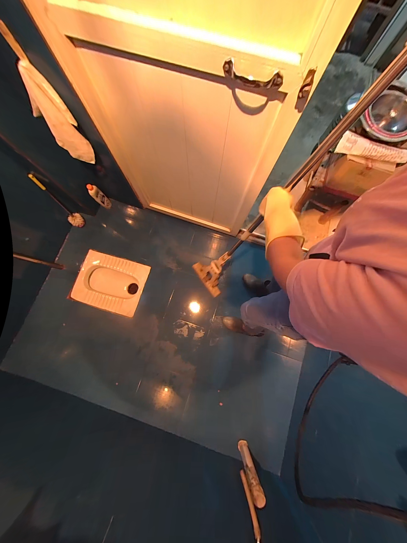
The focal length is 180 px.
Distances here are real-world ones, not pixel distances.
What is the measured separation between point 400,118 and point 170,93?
1196mm

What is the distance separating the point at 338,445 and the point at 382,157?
1340mm

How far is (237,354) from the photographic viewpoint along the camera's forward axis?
122.4 cm

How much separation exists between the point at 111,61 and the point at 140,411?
162.6 centimetres

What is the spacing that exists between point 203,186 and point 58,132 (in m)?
0.702

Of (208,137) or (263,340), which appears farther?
(263,340)

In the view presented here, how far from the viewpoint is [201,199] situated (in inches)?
46.16

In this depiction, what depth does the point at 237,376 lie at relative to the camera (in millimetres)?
1196

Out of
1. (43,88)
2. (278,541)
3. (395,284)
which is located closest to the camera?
(395,284)

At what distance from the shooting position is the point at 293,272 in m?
0.275

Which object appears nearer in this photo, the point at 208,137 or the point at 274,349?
the point at 208,137

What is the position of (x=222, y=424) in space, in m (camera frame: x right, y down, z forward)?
(0.117, 0.942, 1.098)

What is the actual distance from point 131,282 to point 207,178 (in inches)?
38.42

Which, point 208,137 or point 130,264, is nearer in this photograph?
point 208,137

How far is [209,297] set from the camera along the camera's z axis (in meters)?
1.279

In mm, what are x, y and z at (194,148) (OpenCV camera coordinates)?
(-44, -577, 838)

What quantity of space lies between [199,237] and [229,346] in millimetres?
839

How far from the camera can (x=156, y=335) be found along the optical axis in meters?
1.228

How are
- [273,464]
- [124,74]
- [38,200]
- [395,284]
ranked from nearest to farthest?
[395,284] < [124,74] < [273,464] < [38,200]

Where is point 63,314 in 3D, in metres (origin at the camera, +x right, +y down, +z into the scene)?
(-1.103, 0.336, 1.411)

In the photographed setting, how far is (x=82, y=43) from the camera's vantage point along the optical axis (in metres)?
0.518

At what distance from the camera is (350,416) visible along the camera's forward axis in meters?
0.710

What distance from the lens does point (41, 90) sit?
672 mm
